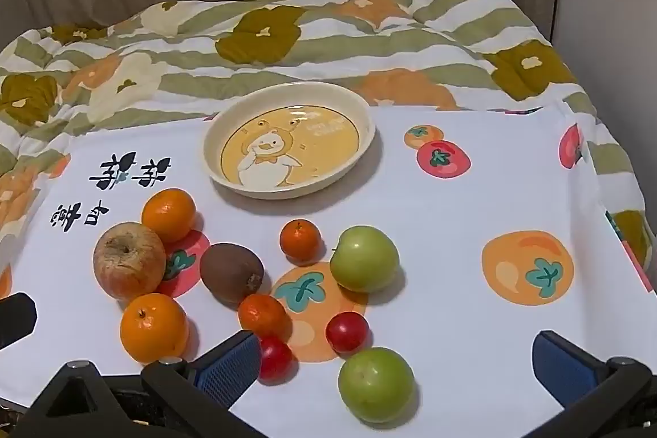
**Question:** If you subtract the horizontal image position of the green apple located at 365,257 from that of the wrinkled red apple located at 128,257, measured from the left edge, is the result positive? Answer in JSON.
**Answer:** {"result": "no"}

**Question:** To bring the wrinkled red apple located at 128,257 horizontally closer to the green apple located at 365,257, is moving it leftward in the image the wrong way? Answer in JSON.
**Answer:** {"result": "yes"}

